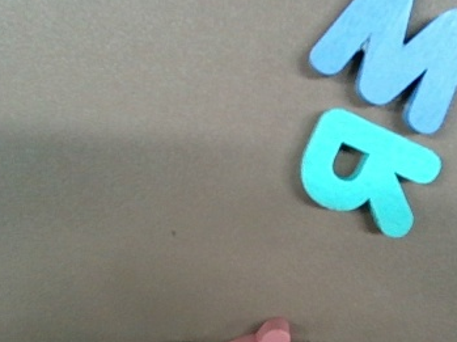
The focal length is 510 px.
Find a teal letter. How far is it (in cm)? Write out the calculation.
Location: (390, 157)
Edges: (308, 145), (402, 190)
Span in pixels = √((402 - 308)² + (190 - 145)²) = 104 px
True span ≈ 2.7 cm
Distance from the camera = focal length × true span / span in pixels = 510 × 2.7 / 104 = 13.2 cm
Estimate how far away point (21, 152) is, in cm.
13.9
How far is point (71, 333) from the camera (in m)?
0.15
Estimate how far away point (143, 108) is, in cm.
13.7
